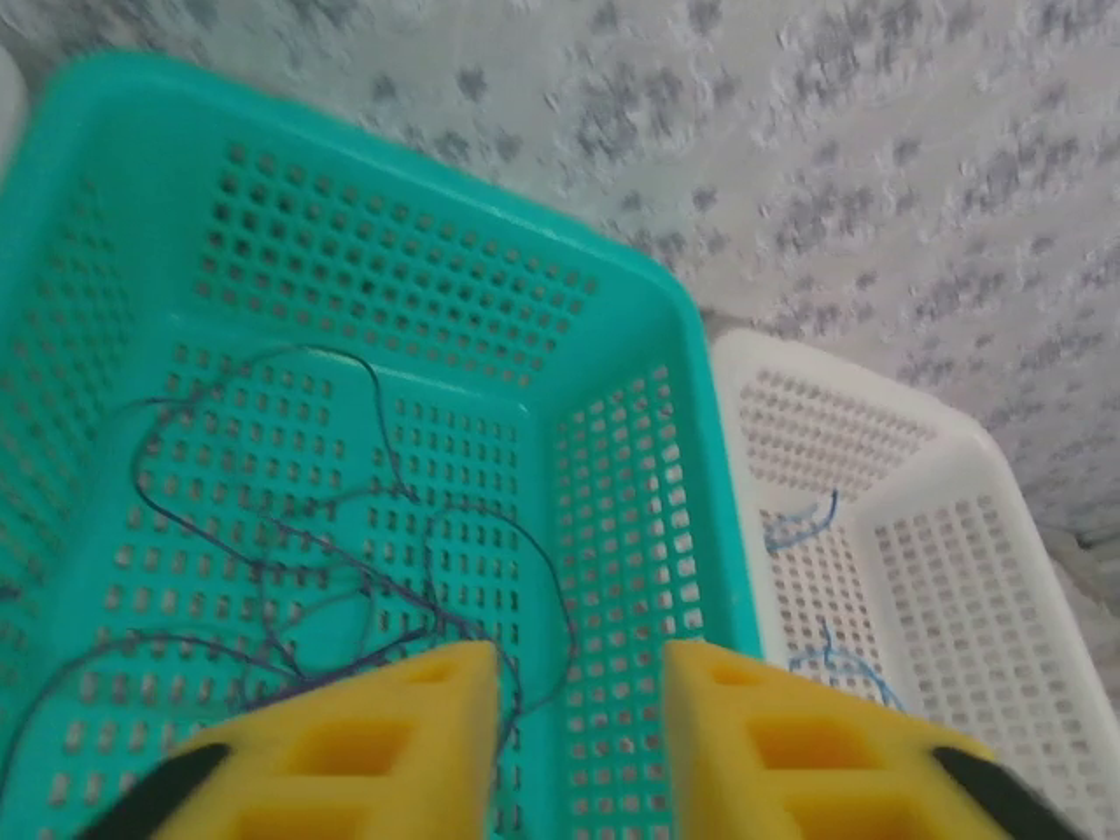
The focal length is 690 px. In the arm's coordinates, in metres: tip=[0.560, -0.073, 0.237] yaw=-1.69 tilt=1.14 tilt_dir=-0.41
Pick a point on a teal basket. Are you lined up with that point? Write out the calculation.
Teal basket: pixel (196, 223)
Going straight down, the gripper lands at: (265, 810)
Error right in the picture ≈ -0.087 m
Error up in the picture ≈ 0.194 m
Picture right, in the arm's axes = (cos(yaw), sin(yaw)) = (cos(-1.69), sin(-1.69)) = (-0.119, -0.993)
Picture up, in the arm's axes = (-sin(yaw), cos(yaw)) = (0.993, -0.119)
Move = error right × picture right + error up × picture up = -0.087 × (-0.119, -0.993) + 0.194 × (0.993, -0.119) = (0.203, 0.063) m
New position = tip + move = (0.560, -0.073) + (0.203, 0.063) = (0.763, -0.010) m
Length of the move = √(0.203² + 0.063²) = 0.213 m
Lined up (within 0.02 m)? 0.213 ≥ 0.02, so no
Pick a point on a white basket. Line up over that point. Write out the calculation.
White basket: pixel (931, 581)
Going straight down, the gripper lands at: (265, 810)
Error right in the picture ≈ 0.378 m
Error up in the picture ≈ 0.151 m
Picture right, in the arm's axes = (cos(yaw), sin(yaw)) = (cos(-1.69), sin(-1.69)) = (-0.119, -0.993)
Picture up, in the arm's axes = (-sin(yaw), cos(yaw)) = (0.993, -0.119)
Move = error right × picture right + error up × picture up = 0.378 × (-0.119, -0.993) + 0.151 × (0.993, -0.119) = (0.105, -0.393) m
New position = tip + move = (0.560, -0.073) + (0.105, -0.393) = (0.665, -0.466) m
Length of the move = √(0.105² + (-0.393)²) = 0.407 m
Already lined up (within 0.02 m)? 0.407 ≥ 0.02, so no
